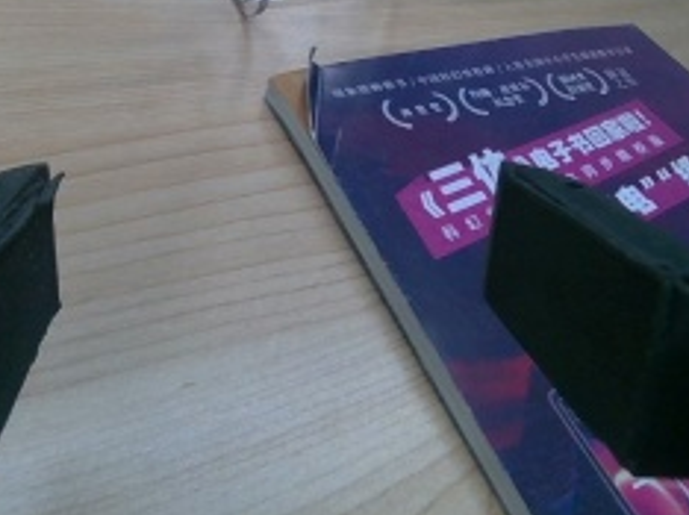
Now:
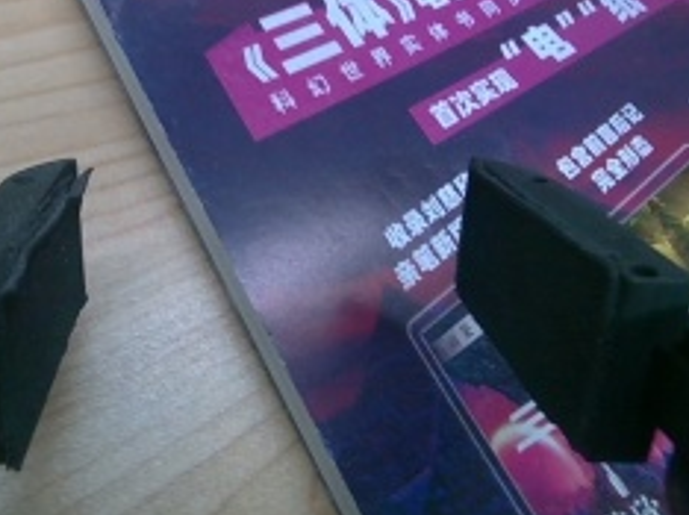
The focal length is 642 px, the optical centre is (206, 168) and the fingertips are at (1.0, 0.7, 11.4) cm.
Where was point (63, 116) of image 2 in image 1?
[296, 231]
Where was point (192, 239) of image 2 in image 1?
[390, 325]
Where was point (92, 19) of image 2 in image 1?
[310, 162]
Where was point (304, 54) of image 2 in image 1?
[461, 199]
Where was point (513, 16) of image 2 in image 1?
[608, 178]
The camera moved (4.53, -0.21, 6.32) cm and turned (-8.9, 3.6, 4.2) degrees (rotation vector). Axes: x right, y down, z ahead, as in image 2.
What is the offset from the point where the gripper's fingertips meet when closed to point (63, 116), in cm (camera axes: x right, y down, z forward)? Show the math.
Match in image 1: (296, 231)
Lens distortion: small
Corrected for the turn = (296, 231) rotated by (8.9, -3.6, -4.2) degrees = (256, 126)
Parallax in x = 256 − 63 = 193 px
Pixels from centre = 256 − 206 = 50 px
Depth = (focal length × move right − pixels from centre × move ahead) ÷ parallax = (642 × 4.53 − 50 × 6.32) ÷ 193 = (2908.26 − 316) ÷ 193 = 2592.26 ÷ 193 = 13.4 cm
Right of the camera = (x − centre x) × depth ÷ focal length = (63 − 206) × 13.4 ÷ 642 = -3.0 cm
Down from the camera = (y − centre y) × depth ÷ focal length = (116 − 168) × 13.4 ÷ 642 = -1.1 cm
From the fingertips = (right, down, depth) − fingertips = (-3.0, -1.1, 13.4) − (1.0, 0.7, 11.4) = (-4.0, -1.8, 2.0) cm
Between the fingers? no
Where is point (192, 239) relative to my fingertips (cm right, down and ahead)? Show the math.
Match in image 1: (390, 325)
Lens distortion: small
Corrected for the turn = (390, 325) rotated by (8.9, -3.6, -4.2) degrees = (350, 209)
Parallax in x = 350 − 192 = 158 px
Pixels from centre = 350 − 206 = 144 px
Depth = (focal length × move right − pixels from centre × move ahead) ÷ parallax = (642 × 4.53 − 144 × 6.32) ÷ 158 = (2908.26 − 910.08) ÷ 158 = 1998.18 ÷ 158 = 12.6 cm
Right of the camera = (x − centre x) × depth ÷ focal length = (192 − 206) × 12.6 ÷ 642 = -0.3 cm
Down from the camera = (y − centre y) × depth ÷ focal length = (239 − 168) × 12.6 ÷ 642 = 1.4 cm
From the fingertips = (right, down, depth) − fingertips = (-0.3, 1.4, 12.6) − (1.0, 0.7, 11.4) = (-1.3, 0.7, 1.2) cm
Between the fingers? maybe
